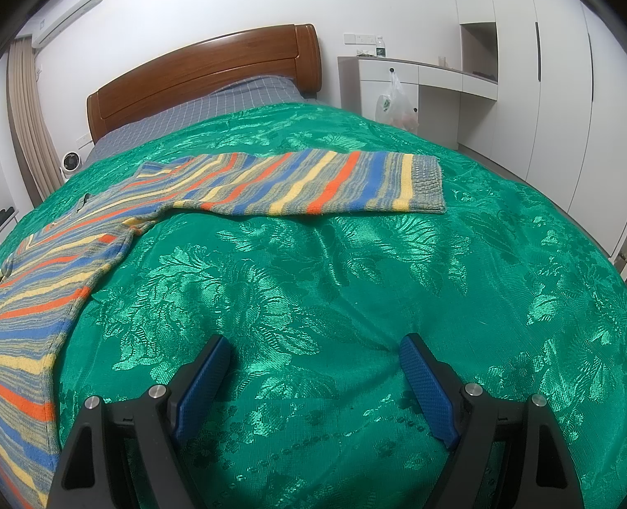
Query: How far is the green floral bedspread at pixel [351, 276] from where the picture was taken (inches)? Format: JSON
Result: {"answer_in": 5.0}
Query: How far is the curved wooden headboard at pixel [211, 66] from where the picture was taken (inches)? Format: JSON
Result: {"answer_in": 50.9}
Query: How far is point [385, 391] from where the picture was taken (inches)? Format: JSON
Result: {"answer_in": 3.4}
